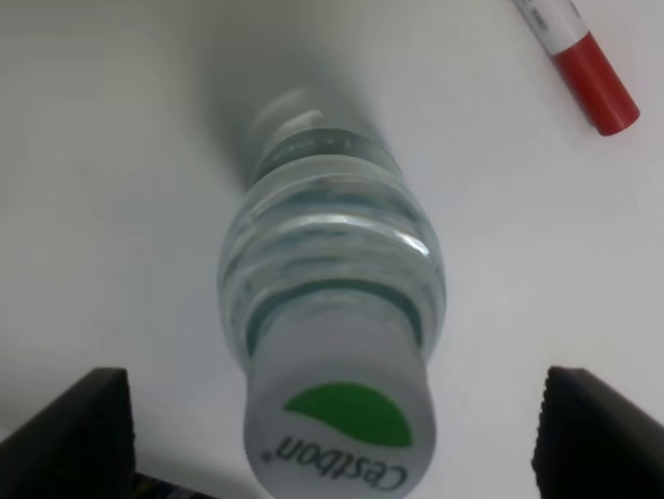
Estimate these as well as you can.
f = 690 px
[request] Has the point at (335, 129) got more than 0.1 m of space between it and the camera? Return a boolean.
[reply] true
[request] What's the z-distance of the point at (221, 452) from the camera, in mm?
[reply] 314 mm
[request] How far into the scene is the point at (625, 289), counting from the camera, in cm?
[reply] 29.8 cm
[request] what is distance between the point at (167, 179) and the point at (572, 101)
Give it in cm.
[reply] 16.2 cm
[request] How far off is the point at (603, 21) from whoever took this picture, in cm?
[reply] 26.3 cm
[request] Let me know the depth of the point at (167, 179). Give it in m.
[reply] 0.276 m
